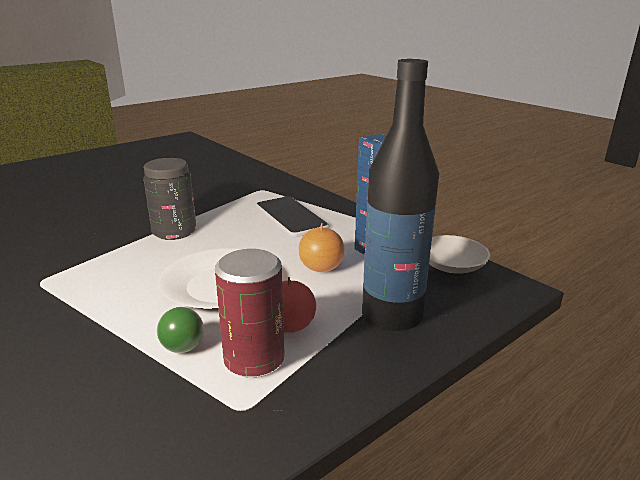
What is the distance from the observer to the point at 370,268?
1.969 ft

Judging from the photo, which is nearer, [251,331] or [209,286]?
[251,331]

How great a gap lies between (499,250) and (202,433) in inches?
81.09

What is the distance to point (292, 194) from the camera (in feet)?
3.319

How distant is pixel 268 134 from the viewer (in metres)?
4.042

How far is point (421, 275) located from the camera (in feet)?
1.948

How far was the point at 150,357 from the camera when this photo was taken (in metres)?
0.572

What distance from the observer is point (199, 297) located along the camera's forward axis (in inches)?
26.43

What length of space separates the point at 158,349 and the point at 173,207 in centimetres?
28.0

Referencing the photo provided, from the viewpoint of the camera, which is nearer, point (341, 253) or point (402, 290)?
point (402, 290)

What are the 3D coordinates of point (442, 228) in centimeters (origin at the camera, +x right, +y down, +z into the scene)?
(59.5, -5.6, 252.3)

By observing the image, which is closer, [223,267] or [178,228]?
[223,267]

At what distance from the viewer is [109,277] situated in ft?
2.371

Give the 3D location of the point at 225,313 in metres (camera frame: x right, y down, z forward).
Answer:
(-0.093, 0.072, 0.511)

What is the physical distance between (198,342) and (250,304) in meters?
0.110

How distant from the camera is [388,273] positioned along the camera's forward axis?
0.585 m

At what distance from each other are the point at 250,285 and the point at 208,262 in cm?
27.2

